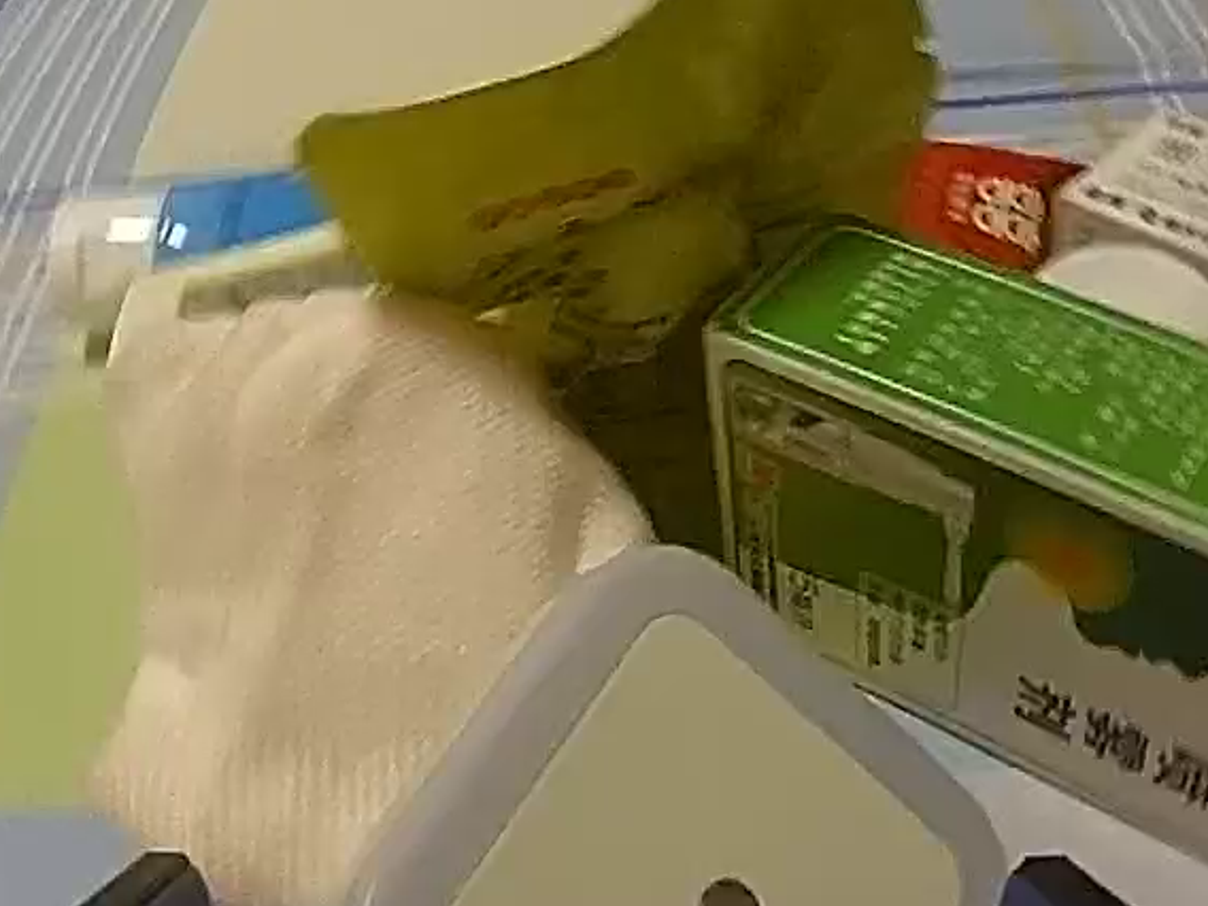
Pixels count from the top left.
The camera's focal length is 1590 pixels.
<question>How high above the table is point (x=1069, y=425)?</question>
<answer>Point (x=1069, y=425) is 5.6 centimetres above the table.</answer>
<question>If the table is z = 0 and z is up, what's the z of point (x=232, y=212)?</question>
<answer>Point (x=232, y=212) is 2.0 centimetres above the table.</answer>
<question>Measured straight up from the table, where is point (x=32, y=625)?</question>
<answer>Relative to the table, the height of point (x=32, y=625) is 0.0 centimetres.</answer>
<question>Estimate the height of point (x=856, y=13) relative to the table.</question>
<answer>Measured up from the table, point (x=856, y=13) is at 8.4 centimetres.</answer>
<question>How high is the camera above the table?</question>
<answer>The lens's height over the table is 18.2 centimetres.</answer>
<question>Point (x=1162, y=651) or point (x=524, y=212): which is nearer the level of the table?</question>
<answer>Of point (x=1162, y=651) and point (x=524, y=212), point (x=1162, y=651) is lower.</answer>
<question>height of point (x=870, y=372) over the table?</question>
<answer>Relative to the table, the height of point (x=870, y=372) is 5.6 centimetres.</answer>
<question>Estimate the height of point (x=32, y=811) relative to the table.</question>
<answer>Measured up from the table, point (x=32, y=811) is at 0.0 centimetres.</answer>
